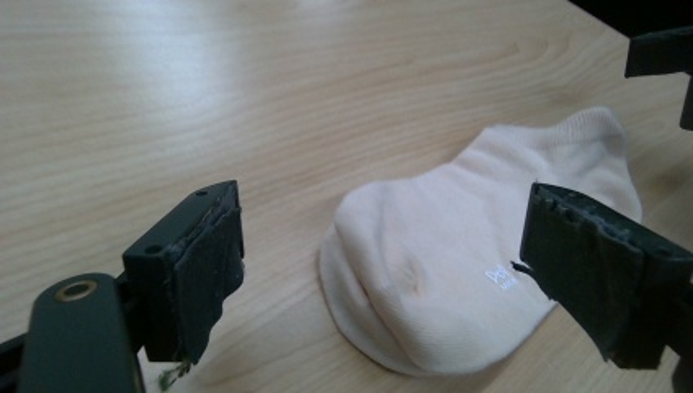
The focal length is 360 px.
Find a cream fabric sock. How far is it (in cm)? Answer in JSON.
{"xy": [433, 307], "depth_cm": 11.8}
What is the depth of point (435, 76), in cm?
26.1
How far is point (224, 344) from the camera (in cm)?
12.0
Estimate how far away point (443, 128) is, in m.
0.223
